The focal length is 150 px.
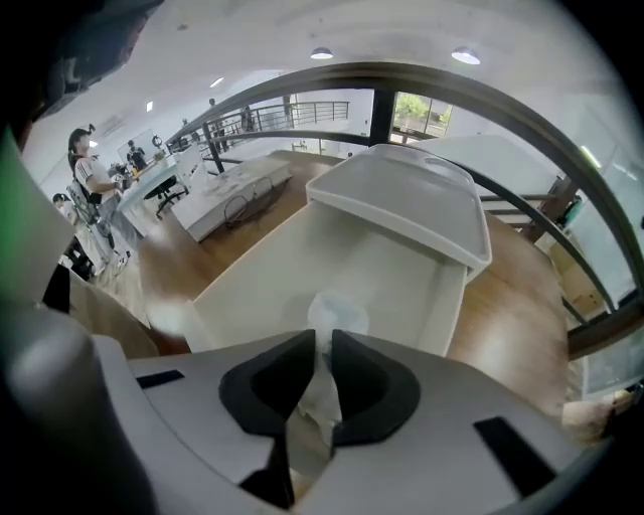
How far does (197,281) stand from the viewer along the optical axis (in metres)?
0.211

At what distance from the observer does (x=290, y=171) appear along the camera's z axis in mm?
402

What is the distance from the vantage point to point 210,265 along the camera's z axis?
8.97 inches

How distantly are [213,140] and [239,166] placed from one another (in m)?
1.107

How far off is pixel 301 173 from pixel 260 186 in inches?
5.26

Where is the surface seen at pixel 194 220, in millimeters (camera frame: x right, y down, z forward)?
(-249, -68, 238)

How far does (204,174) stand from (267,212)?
764 millimetres

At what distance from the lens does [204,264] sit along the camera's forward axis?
0.229 meters

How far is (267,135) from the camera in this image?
0.625m

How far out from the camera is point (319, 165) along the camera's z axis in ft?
1.359

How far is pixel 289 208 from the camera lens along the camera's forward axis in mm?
299

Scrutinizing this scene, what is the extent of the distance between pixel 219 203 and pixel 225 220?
0.037m

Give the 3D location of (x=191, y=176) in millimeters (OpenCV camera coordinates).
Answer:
(-652, -392, 558)

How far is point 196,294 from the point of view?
0.198 meters

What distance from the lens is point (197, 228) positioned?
0.240 metres

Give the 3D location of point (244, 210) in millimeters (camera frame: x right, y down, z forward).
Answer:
(-172, -97, 299)
